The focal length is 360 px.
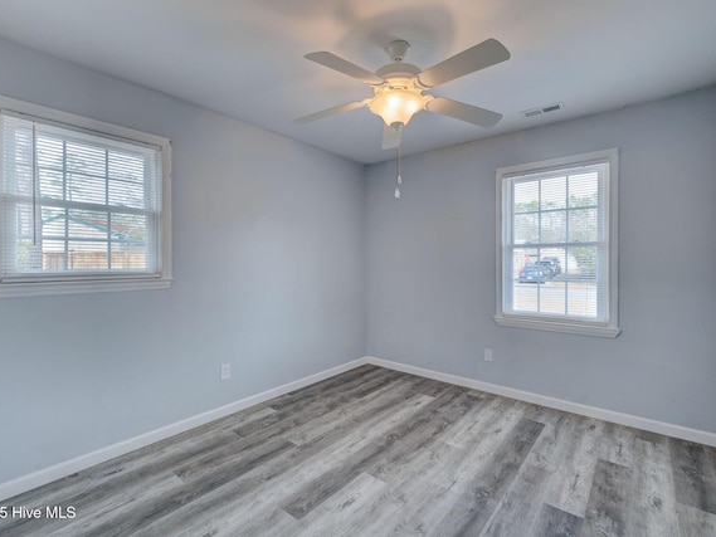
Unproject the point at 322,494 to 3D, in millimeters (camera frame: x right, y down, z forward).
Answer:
(-199, 1296, 2043)

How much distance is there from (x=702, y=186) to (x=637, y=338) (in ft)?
3.97

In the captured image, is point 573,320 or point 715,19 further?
point 573,320

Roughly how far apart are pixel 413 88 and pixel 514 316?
2.37 m

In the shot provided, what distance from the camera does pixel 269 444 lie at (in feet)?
8.55

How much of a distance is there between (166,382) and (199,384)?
0.26 metres

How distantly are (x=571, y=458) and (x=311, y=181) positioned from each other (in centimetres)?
331

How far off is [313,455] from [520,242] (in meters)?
2.60

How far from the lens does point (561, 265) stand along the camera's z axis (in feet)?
10.4

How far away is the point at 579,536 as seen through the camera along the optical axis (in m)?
1.71

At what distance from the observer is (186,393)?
285 cm

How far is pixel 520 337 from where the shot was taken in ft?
11.1

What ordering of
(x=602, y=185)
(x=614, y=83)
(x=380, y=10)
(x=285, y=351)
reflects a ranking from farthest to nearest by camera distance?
(x=285, y=351)
(x=602, y=185)
(x=614, y=83)
(x=380, y=10)

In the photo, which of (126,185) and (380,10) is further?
(126,185)

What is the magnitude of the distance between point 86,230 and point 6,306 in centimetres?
59

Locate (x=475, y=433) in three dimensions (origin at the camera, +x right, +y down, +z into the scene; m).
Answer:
(0.91, 1.28, 2.74)

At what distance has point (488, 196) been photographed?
3.55 m

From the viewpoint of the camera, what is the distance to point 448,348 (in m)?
3.88

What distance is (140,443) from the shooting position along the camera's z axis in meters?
2.57

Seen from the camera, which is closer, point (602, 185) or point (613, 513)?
point (613, 513)

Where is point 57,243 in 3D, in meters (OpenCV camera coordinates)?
(-1.84, -0.15, 2.22)

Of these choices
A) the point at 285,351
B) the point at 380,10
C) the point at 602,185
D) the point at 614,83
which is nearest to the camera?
the point at 380,10

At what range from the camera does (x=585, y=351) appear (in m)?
3.02
